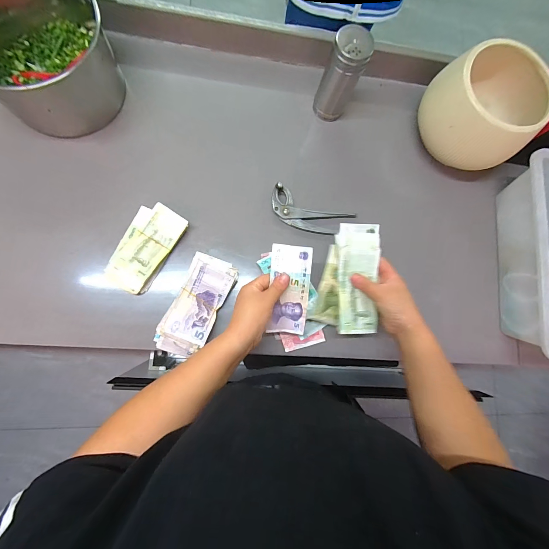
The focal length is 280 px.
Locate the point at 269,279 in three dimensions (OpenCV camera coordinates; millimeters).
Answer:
(-7, 7, 402)

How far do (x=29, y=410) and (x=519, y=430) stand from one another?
204.8cm

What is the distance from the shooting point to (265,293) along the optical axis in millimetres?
382

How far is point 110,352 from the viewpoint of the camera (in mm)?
1129

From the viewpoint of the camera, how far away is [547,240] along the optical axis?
43.2cm

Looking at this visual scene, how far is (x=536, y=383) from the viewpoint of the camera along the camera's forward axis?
1233 millimetres

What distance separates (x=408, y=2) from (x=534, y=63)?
59.28 inches

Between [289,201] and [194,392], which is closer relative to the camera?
[194,392]

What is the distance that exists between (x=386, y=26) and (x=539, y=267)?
5.898ft

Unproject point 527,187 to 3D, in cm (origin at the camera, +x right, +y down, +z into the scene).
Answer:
(42.0, -14.5, 46.1)

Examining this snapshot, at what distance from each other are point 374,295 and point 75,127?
0.556 metres

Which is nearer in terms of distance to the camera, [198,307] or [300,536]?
[300,536]

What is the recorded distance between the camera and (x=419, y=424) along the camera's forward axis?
350 millimetres

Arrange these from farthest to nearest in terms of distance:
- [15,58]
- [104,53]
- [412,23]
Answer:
[412,23]
[15,58]
[104,53]

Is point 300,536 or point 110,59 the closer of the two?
point 300,536

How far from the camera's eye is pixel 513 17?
61.02 inches

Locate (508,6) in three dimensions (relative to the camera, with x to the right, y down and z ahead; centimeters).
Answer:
(129.8, -149.1, 153.9)

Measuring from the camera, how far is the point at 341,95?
0.489 m

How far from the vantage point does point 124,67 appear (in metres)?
0.502

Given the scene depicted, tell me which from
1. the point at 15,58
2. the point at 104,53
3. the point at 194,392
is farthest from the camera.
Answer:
the point at 15,58

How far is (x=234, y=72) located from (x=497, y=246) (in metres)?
0.629

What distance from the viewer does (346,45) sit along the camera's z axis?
1.347ft

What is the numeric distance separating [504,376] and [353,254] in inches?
51.24
